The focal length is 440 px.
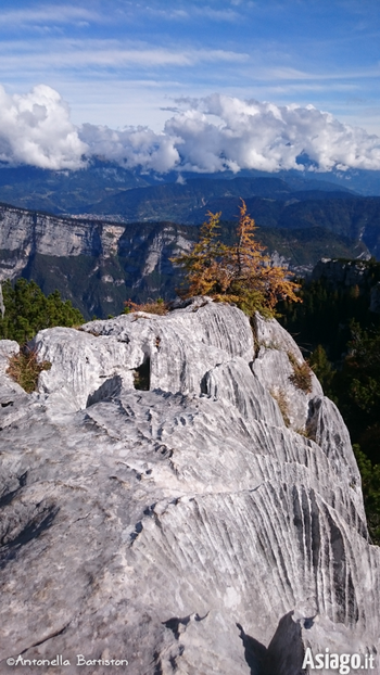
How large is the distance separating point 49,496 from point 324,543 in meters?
6.24

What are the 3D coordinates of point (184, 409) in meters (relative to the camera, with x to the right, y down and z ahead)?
(-0.17, 2.09, 12.80)

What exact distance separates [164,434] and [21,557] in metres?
4.53

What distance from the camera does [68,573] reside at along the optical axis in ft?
24.3

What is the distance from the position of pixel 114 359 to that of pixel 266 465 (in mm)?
7695

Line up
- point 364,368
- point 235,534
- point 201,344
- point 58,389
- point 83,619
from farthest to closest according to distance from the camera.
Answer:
point 364,368, point 201,344, point 58,389, point 235,534, point 83,619

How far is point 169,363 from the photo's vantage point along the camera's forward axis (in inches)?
683

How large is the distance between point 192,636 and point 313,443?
9255 mm

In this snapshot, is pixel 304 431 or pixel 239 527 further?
pixel 304 431

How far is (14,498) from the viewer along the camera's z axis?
9.21m

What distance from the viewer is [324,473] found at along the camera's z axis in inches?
558

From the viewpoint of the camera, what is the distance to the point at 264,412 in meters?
16.6

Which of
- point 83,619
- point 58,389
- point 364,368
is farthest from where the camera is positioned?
point 364,368

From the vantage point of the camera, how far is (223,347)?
19.9 metres

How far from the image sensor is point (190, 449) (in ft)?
36.2

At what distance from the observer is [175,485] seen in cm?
973

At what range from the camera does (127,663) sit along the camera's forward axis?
20.9 ft

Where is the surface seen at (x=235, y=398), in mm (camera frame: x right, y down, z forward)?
(1673, 2277, 16391)

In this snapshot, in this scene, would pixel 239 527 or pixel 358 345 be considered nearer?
pixel 239 527

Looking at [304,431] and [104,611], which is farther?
[304,431]

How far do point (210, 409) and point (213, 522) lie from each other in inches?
172

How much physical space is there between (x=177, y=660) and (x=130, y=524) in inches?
94.2

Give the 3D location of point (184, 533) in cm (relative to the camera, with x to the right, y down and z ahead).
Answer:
(-11, 376, 846)
